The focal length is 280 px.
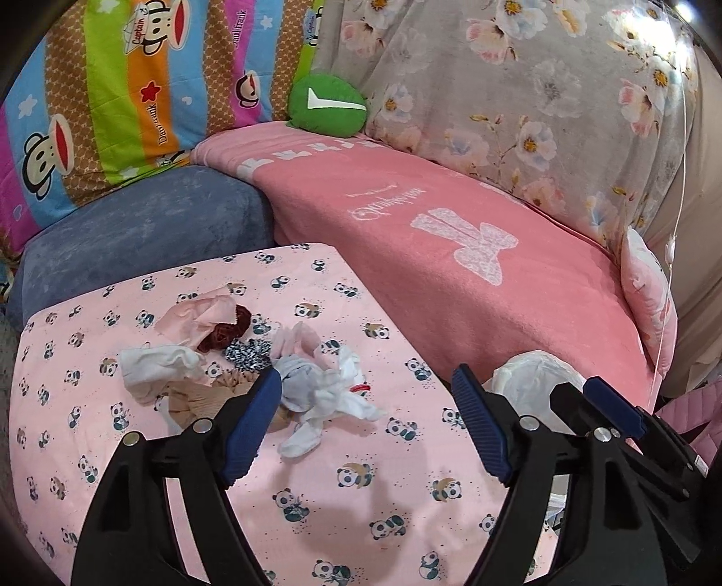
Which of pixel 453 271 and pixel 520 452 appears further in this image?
pixel 453 271

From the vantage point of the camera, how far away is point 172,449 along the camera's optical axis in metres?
0.064

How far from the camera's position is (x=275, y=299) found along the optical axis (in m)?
0.376

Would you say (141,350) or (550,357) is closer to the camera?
(141,350)

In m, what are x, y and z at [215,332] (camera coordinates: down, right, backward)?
(0.042, -0.174, -0.282)

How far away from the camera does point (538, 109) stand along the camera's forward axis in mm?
631

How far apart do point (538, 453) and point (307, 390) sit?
0.657 feet

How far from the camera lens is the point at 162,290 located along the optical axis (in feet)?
1.098

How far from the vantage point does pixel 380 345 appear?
1.175ft

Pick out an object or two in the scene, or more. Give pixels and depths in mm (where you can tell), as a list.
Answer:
- green round pillow [327, 106]: 931 mm
- blue cushion [145, 235]: 434 mm
- pink tissue [203, 316]: 274 mm
- pink pillow [645, 289]
- pink panda-print table [361, 473]: 233 mm
- pink blanket [474, 271]: 460 mm

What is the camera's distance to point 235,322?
0.285m

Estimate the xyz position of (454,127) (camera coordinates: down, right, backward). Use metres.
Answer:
(-0.621, 0.321, -0.853)

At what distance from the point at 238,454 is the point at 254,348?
23.0 cm

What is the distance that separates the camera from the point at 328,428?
0.862ft

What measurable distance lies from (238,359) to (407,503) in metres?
0.236

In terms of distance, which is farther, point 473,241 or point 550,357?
point 473,241

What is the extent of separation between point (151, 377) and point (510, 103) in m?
1.108

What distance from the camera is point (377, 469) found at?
0.786 ft
